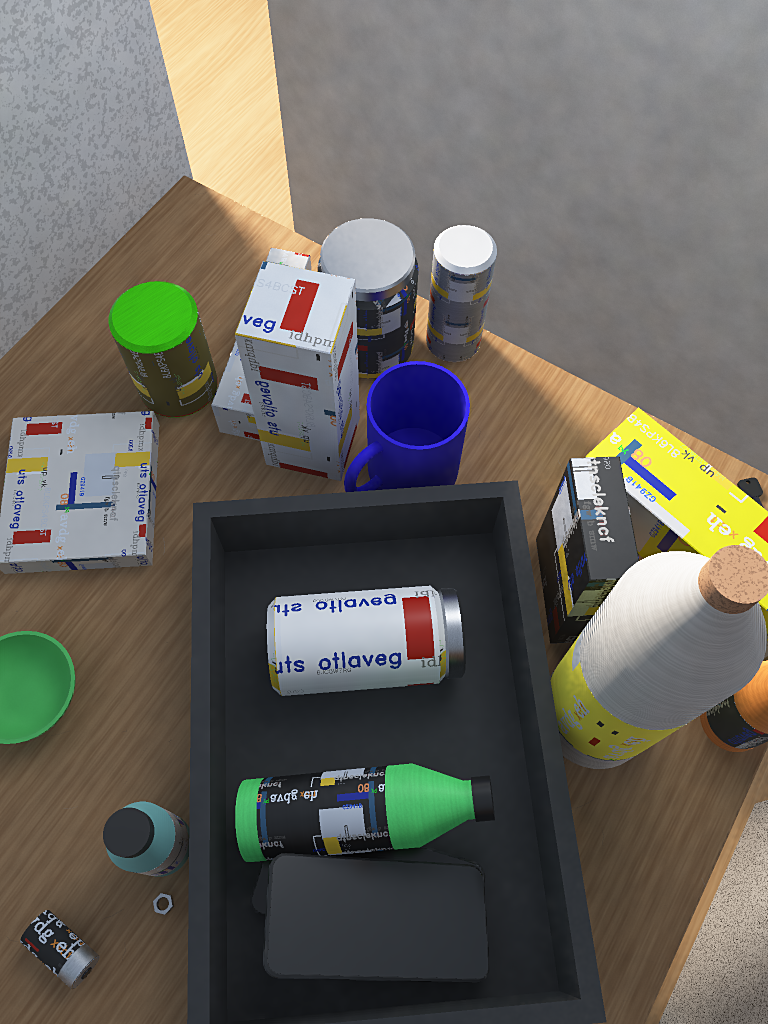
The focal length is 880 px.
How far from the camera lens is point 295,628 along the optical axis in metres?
0.65

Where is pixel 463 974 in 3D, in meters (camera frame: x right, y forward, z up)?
(0.054, 0.593, -0.313)

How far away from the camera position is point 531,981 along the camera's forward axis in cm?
61.8

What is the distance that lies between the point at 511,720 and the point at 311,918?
0.704 ft

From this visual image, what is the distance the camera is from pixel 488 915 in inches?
25.04

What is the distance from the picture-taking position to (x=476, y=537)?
0.76 metres

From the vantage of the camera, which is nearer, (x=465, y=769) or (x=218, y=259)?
(x=465, y=769)

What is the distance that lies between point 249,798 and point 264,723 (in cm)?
8.8

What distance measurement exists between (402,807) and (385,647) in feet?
0.38

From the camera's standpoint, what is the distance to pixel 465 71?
2.868 feet

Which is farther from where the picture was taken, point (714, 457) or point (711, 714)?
point (714, 457)

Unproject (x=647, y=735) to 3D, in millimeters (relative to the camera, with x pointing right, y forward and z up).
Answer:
(168, 558, -143)

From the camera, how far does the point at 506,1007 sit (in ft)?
1.80

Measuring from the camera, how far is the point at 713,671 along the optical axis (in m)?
0.46

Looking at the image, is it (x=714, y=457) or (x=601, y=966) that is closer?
(x=601, y=966)

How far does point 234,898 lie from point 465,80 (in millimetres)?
781

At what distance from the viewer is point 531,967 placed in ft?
2.04
